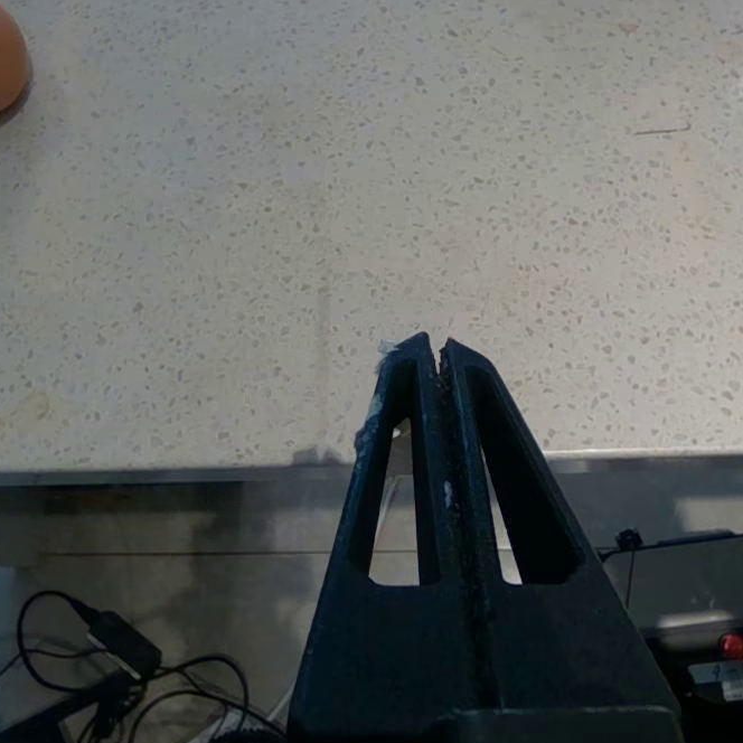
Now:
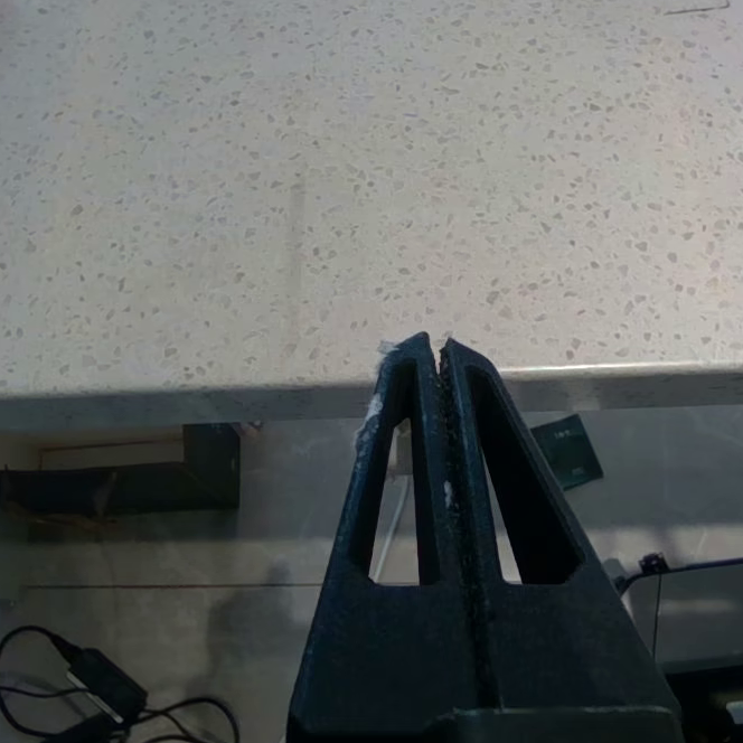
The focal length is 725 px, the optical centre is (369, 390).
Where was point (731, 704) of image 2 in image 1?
[692, 666]
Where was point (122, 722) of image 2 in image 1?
[139, 678]
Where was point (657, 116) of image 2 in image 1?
[624, 232]
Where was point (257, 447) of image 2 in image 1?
hidden
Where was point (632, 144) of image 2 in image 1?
[603, 258]
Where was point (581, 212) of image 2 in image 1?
[559, 318]
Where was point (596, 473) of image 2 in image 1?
hidden
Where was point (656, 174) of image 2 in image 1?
[621, 285]
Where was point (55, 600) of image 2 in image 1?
[73, 567]
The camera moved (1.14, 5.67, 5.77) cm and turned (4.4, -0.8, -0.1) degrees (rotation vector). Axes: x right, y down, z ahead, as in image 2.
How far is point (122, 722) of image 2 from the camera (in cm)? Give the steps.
In image 1: (139, 678)
Lens distortion: small
Corrected for the turn = (139, 678) rotated by (-4.4, 0.8, 0.1) degrees = (142, 743)
Disparity in y = 743 - 722 = 21 px
Pixels from centre = 743 - 390 = 353 px
Depth = (focal length * move down - pixels from centre * move ahead) / disparity = (725 * 5.67 - 353 * 5.77) / 21 = (4110.75 - 2036.81) / 21 = 2073.94 / 21 = 98.8 cm
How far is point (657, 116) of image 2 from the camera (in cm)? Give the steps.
In image 1: (624, 232)
Lens distortion: small
Corrected for the turn = (624, 232) rotated by (-4.4, 0.8, 0.1) degrees = (632, 289)
Disparity in y = 289 - 116 = 173 px
Pixels from centre = 289 - 390 = -101 px
Depth = (focal length * move down - pixels from centre * move ahead) / disparity = (725 * 5.67 - (-101) * 5.77) / 173 = (4110.75 - (-582.77)) / 173 = 4693.52 / 173 = 27.1 cm
